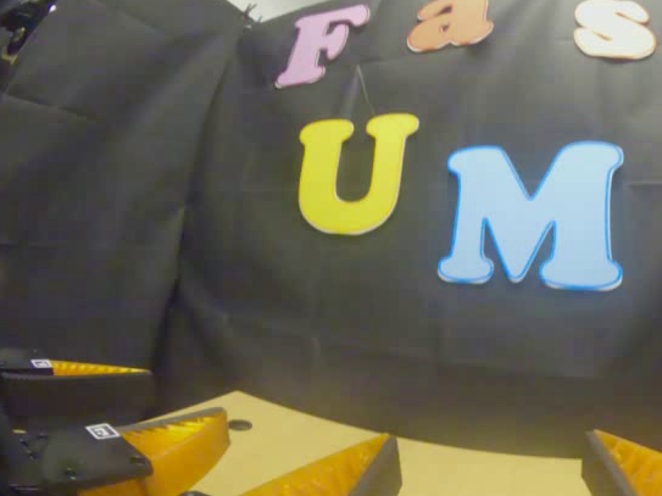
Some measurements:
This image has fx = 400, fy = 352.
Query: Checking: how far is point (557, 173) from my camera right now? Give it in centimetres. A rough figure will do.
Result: 61 cm
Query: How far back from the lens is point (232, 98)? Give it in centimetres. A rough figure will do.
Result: 119 cm
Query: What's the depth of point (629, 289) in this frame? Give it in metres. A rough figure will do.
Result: 0.50 m
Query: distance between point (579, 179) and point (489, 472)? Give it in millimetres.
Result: 604 mm
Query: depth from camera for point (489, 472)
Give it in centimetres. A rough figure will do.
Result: 49 cm
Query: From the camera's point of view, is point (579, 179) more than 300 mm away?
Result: Yep
